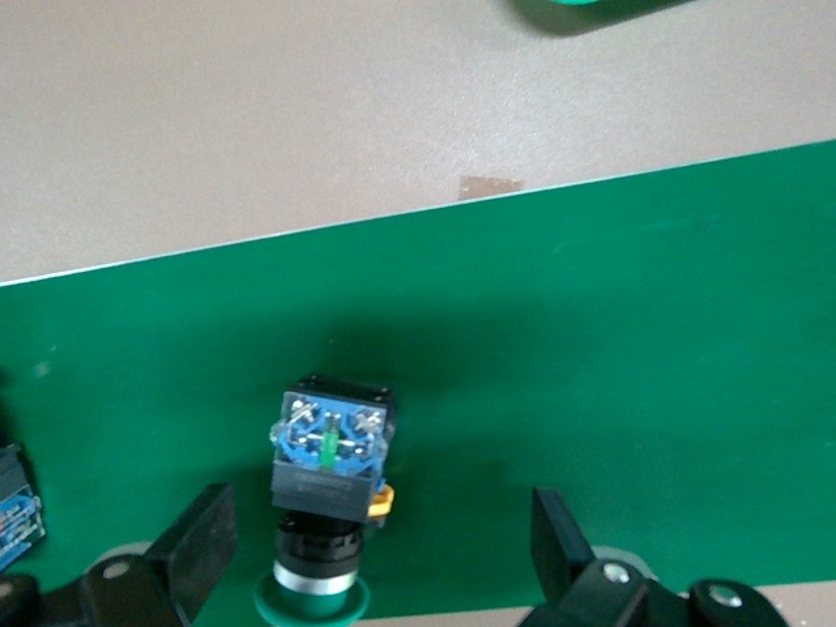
1. Is the green-capped button @ [328, 451] sitting left or right of the fingertips? Answer in a sentence.
From the hand's current position, the green-capped button @ [328, 451] is to the left.
2. wrist cam: the green-capped button @ [328, 451] above or below the jaws' center line, how far
(Unit: mm) Answer in a sentence.
Aligning the fingers with the green-capped button @ [328, 451], as seen in the wrist camera, takes a vertical move of 19 millimeters up.
3. I'd like the distance from the camera to the green-capped button @ [328, 451]. (Unit: mm) Answer in a sentence.
The depth of the green-capped button @ [328, 451] is 154 millimeters.
